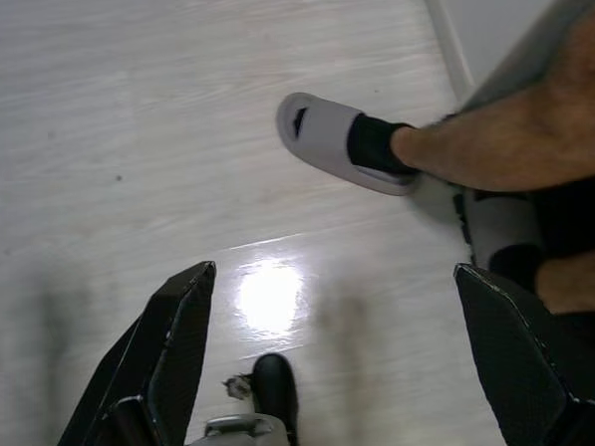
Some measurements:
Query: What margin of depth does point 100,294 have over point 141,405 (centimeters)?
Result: roughly 61.1 cm
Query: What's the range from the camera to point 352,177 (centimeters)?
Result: roughly 69.4 cm
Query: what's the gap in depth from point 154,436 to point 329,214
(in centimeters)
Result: roughly 62.8 cm
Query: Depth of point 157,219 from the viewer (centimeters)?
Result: roughly 70.1 cm
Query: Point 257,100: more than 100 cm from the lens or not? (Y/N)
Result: N
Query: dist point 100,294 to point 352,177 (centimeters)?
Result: roughly 47.0 cm
